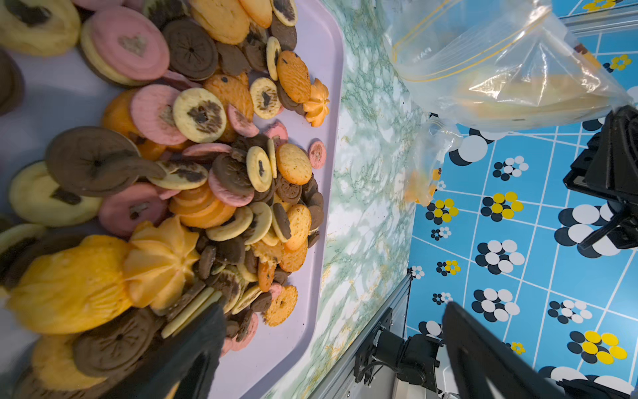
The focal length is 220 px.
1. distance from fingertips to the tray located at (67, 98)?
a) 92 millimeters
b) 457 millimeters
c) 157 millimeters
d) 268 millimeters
c) 157 millimeters
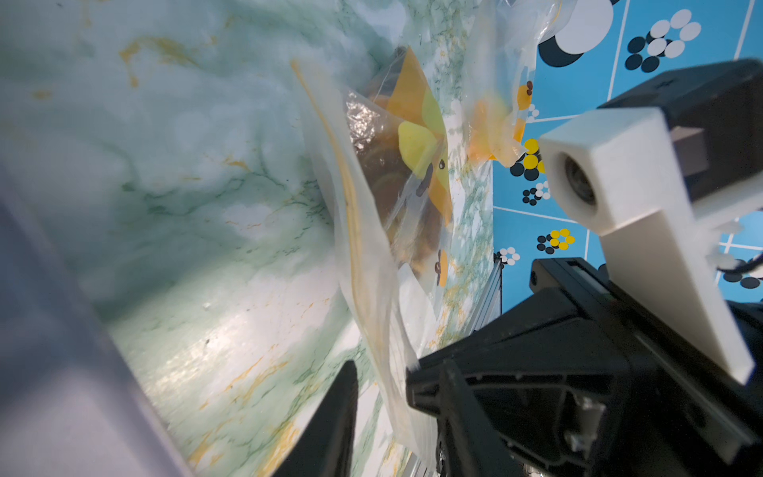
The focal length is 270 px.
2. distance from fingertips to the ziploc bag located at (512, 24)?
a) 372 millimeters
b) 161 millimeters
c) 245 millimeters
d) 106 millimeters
a) 372 millimeters
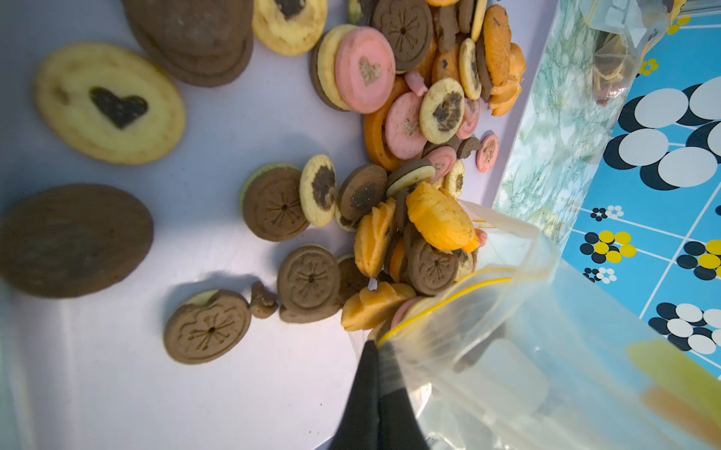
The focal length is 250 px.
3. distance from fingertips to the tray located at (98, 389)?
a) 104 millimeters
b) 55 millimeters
a) 104 millimeters
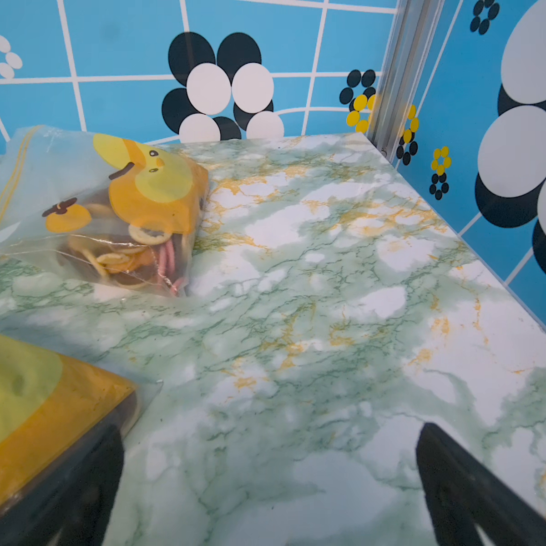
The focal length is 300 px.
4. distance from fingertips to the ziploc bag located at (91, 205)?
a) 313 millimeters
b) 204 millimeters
b) 204 millimeters
